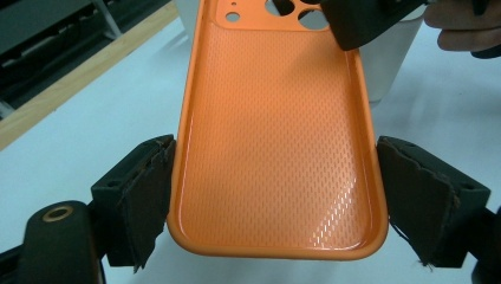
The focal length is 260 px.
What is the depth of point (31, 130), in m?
0.317
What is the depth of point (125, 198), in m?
0.062
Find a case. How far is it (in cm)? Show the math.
Location: (274, 136)
Edges: (180, 125), (373, 132)
Apparent span = √((373 − 180)² + (132 − 125)²) = 193 px
True span ≈ 7.2 cm
Depth = focal length × true span / apparent span = 260 × 7.2 / 193 = 9.7 cm
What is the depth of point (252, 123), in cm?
10.4
